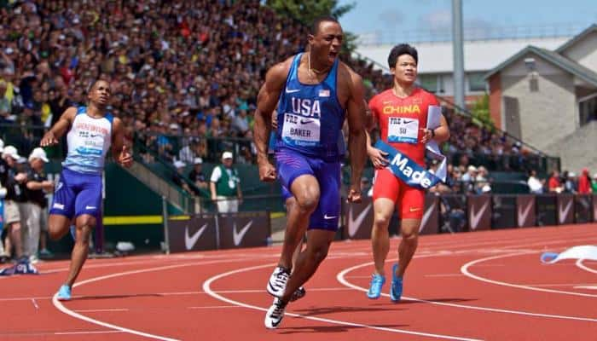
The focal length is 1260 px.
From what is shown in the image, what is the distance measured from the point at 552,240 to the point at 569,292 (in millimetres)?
14962

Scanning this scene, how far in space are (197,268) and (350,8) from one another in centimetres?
6245

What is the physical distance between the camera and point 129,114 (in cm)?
2572

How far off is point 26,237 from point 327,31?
1299cm

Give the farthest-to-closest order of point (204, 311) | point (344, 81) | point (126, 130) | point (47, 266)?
point (126, 130) → point (47, 266) → point (204, 311) → point (344, 81)

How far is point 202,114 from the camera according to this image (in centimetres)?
2861

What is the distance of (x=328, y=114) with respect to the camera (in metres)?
9.13

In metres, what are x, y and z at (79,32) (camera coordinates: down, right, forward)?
(-2.88, -4.57, 26.25)

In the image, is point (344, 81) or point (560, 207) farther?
point (560, 207)

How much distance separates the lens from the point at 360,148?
9375 mm

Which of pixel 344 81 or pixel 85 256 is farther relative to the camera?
pixel 85 256

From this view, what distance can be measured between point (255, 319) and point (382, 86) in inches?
1292

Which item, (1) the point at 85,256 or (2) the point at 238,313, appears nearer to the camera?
(2) the point at 238,313

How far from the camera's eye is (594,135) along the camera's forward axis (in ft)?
219

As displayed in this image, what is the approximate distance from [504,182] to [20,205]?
22.2 meters

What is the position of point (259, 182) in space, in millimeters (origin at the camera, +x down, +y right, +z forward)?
(279, -875, 28359)

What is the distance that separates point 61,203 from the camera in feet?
41.8

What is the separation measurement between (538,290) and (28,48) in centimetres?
1398

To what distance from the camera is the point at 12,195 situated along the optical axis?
67.6 feet

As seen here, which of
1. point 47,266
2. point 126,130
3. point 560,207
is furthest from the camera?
point 560,207

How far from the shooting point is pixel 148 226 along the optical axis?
951 inches

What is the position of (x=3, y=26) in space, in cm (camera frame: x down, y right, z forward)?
(-280, -570, 2434)

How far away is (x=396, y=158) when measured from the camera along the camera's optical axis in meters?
11.8
